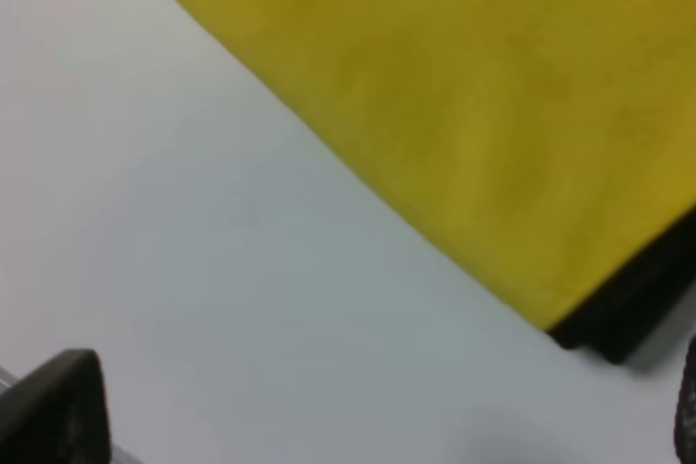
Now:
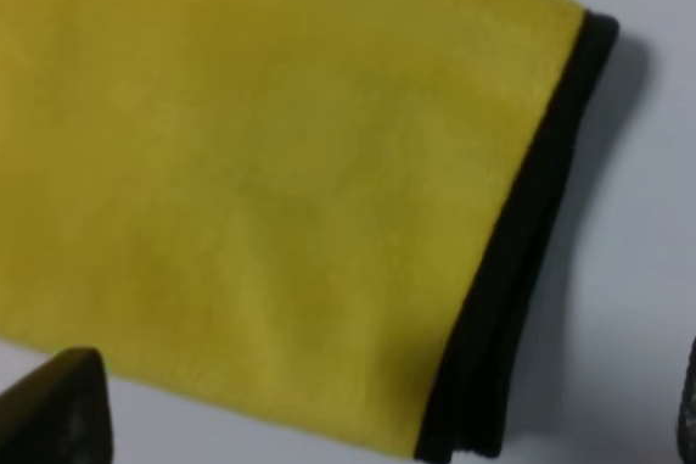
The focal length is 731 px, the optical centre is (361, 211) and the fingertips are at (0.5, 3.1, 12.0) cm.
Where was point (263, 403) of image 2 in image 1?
[440, 229]
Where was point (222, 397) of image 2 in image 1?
[407, 206]
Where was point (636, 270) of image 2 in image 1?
out of view
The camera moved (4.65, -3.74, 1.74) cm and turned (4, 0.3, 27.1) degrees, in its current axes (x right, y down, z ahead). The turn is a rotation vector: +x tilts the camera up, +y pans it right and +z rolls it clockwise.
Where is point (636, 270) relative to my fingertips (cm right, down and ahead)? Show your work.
Match in image 1: out of view, so can't triangulate
Depth by eye: about 20.9 cm
Right of the camera = (x - centre x) * depth / focal length = (636 - 361) * 20.9 / 731 = 7.9 cm
Down from the camera = (y - centre y) * depth / focal length = (270 - 211) * 20.9 / 731 = 1.7 cm
From the fingertips = (right, down, depth) - fingertips = (7.9, 1.7, 20.9) - (0.5, 3.1, 12.0) = (7.4, -1.4, 8.9) cm
Would closing now pinch that exact spot? no
